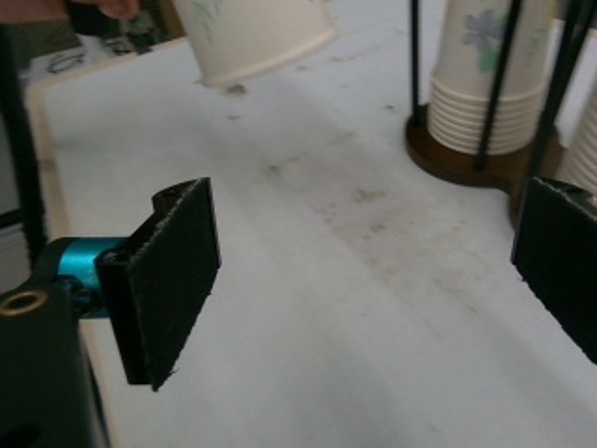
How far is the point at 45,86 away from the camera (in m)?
0.475

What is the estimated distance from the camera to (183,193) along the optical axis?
0.101 m

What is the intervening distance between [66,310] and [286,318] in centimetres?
14.4

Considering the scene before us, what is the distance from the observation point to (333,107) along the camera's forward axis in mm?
352

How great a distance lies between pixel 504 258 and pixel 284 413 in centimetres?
13.6

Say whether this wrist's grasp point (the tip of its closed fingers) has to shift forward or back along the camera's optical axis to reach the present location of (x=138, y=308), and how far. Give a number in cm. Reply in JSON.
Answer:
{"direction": "back", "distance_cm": 3.6}

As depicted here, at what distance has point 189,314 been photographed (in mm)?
96

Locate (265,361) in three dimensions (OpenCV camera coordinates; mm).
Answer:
(-15, 64, 190)

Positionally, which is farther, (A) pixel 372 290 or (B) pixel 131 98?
(B) pixel 131 98

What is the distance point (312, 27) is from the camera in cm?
17.5

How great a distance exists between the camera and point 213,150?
0.329 metres

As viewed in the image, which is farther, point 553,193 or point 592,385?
point 592,385

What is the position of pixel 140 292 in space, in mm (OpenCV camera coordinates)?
(-28, 12, 75)

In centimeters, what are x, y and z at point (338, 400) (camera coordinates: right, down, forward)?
(1.7, 7.5, 17.0)

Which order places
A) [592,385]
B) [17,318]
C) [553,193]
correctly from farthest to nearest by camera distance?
1. [592,385]
2. [553,193]
3. [17,318]

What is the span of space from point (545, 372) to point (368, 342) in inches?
3.01

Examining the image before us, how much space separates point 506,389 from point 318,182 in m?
0.170

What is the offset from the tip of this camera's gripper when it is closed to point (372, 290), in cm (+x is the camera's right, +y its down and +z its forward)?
(2.0, 2.6, 9.7)

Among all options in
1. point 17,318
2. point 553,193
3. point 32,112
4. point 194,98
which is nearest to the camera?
point 17,318

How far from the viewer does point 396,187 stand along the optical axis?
263mm

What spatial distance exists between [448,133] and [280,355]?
0.177 m

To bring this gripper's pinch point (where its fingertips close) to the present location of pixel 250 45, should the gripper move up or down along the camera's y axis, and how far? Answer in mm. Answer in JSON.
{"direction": "up", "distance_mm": 84}

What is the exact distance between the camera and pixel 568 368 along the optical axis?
16.2 centimetres

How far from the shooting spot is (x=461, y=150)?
0.260 meters

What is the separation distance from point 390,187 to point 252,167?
0.104 meters

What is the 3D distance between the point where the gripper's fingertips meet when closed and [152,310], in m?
0.057
